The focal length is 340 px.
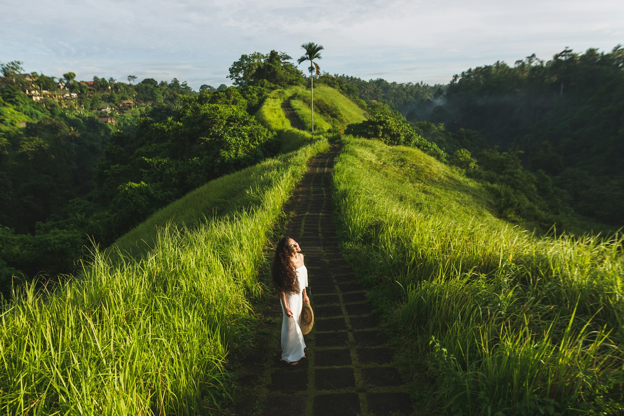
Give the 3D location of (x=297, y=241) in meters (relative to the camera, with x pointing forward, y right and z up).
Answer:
(6.36, -0.27, -0.64)

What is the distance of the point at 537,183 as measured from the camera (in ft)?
88.6

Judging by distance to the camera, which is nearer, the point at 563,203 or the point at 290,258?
the point at 290,258

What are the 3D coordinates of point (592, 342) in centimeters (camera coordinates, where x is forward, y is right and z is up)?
(259, 216, -104)

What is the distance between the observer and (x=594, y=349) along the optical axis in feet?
7.19

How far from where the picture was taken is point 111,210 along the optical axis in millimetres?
17688

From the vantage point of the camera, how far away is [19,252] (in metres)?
13.5

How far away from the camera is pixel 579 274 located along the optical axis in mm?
3275

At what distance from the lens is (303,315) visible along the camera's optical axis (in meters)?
3.47

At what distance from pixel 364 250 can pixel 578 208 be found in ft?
113

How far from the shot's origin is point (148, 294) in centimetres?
320

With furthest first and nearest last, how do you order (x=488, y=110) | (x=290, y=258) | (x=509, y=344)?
(x=488, y=110) > (x=290, y=258) > (x=509, y=344)

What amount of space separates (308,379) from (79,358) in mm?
1729

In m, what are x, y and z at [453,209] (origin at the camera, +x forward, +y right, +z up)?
(12.30, 5.16, -0.07)

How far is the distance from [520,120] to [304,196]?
2773 inches

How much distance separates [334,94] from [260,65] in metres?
12.7

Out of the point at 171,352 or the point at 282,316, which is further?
the point at 282,316

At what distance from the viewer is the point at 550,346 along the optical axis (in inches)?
101

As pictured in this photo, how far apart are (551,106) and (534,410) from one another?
74.3 metres

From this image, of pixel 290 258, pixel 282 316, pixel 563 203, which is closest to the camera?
pixel 290 258

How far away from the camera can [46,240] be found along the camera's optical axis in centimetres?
1424

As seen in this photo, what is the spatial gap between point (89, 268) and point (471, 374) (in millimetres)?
6890

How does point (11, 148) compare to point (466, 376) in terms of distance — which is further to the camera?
point (11, 148)
